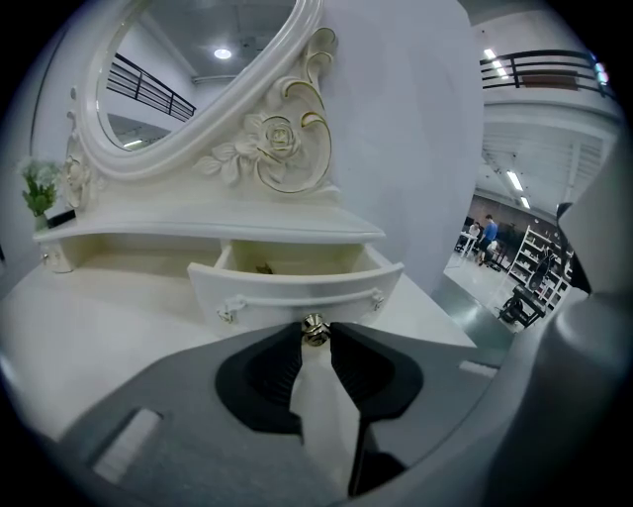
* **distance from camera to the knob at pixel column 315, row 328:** 0.096 metres
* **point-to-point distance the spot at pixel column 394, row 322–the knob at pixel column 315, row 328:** 0.115 metres
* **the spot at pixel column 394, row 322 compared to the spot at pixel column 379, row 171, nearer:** The spot at pixel column 394, row 322
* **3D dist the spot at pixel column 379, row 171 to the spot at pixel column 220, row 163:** 0.304 metres
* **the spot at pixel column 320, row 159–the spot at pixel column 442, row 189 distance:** 0.382 metres
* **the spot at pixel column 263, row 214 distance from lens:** 0.162 metres
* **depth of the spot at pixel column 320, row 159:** 0.220 metres
